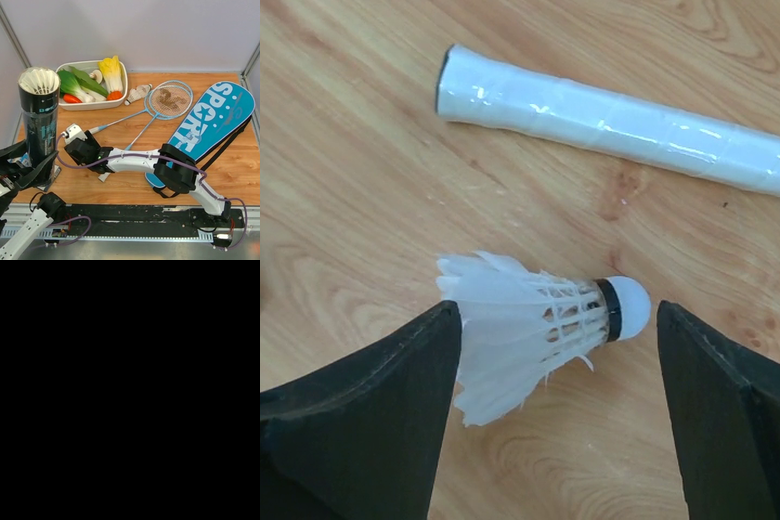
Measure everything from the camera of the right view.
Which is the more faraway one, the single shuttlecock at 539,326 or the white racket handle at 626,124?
The white racket handle
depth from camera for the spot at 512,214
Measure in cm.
21.0 centimetres
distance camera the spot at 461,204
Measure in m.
0.210 metres
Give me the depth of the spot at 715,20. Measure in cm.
22.0 centimetres
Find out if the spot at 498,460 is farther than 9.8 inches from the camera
Nope
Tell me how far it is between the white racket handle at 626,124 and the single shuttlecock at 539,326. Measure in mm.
94 millimetres
